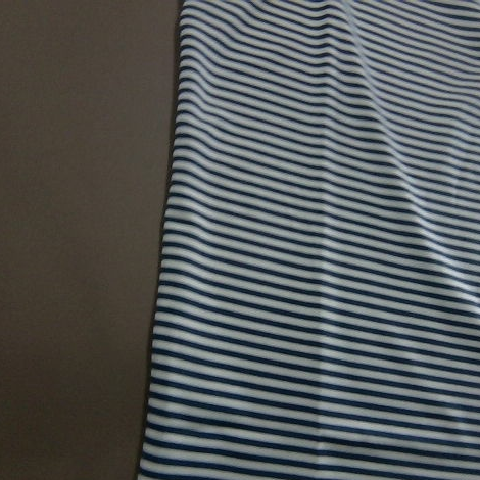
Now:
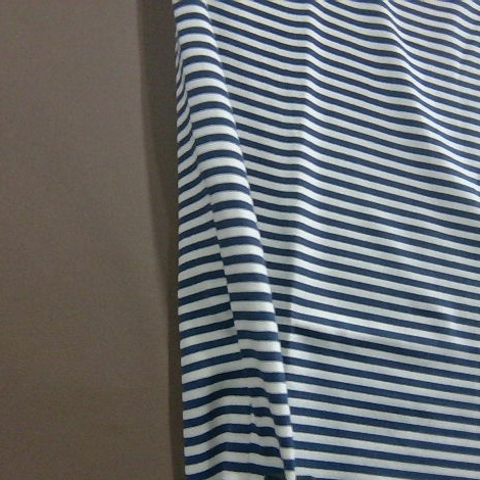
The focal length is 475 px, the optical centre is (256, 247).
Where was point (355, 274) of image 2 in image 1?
[375, 384]
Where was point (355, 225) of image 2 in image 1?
[374, 339]
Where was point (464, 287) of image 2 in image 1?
[470, 390]
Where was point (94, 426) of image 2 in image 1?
out of view
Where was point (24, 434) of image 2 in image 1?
out of view
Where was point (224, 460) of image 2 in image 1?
out of view
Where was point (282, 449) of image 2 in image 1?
out of view
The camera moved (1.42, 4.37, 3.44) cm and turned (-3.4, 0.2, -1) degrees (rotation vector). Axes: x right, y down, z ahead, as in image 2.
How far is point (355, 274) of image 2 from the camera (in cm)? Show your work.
Match in image 1: (375, 384)
Lens distortion: small
With the camera's turn undone = (375, 384) rotated by (3.4, -0.2, 1) degrees = (369, 356)
Parallax in y = 356 - 274 = 82 px
Pixels from centre = 356 - 247 = 109 px
Depth = (focal length × move down - pixels from centre × move ahead) / parallax = (475 × 4.37 - 109 × 3.44) / 82 = (2075.75 - 374.96) / 82 = 1700.79 / 82 = 20.7 cm
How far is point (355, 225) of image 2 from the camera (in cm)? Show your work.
Match in image 1: (374, 339)
Lens distortion: small
With the camera's turn undone = (374, 339) rotated by (3.4, -0.2, 1) degrees = (370, 312)
Parallax in y = 312 - 225 = 87 px
Pixels from centre = 312 - 247 = 65 px
Depth = (focal length × move down - pixels from centre × move ahead) / parallax = (475 × 4.37 - 65 × 3.44) / 87 = (2075.75 - 223.6) / 87 = 1852.15 / 87 = 21.3 cm
